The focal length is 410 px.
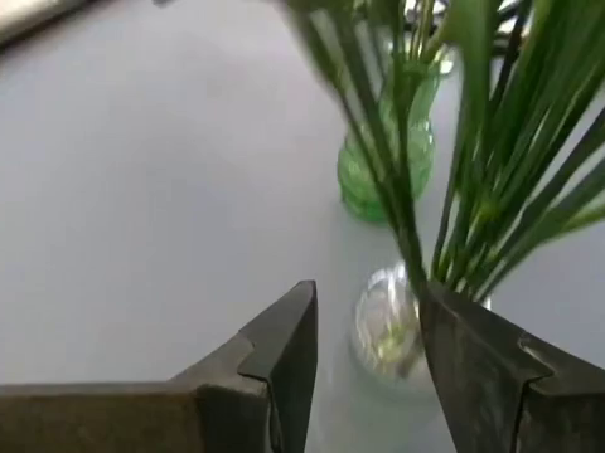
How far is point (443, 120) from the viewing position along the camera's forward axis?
0.478 meters

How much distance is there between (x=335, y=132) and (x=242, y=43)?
0.726ft

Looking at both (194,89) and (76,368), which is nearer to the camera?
(76,368)

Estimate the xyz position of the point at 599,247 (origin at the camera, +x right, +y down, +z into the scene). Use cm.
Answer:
(27.6, 1.9, 35.7)

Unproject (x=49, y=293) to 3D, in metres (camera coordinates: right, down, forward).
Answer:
(-0.156, 0.042, 0.262)

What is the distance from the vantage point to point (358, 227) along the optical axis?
1.108 ft

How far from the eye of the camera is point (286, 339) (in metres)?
0.072

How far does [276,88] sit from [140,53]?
0.168 metres

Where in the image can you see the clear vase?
(385, 321)

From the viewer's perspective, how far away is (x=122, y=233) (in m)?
0.302

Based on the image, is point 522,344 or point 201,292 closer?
point 522,344

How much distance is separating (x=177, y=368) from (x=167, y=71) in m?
0.360

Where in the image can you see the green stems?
(479, 214)

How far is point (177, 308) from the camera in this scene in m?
0.265

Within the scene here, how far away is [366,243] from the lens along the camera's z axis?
12.79 inches

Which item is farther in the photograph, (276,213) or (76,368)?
(276,213)

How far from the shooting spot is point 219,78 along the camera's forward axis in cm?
48.0

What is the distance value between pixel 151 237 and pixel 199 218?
0.038 metres

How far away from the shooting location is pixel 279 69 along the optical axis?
0.514m
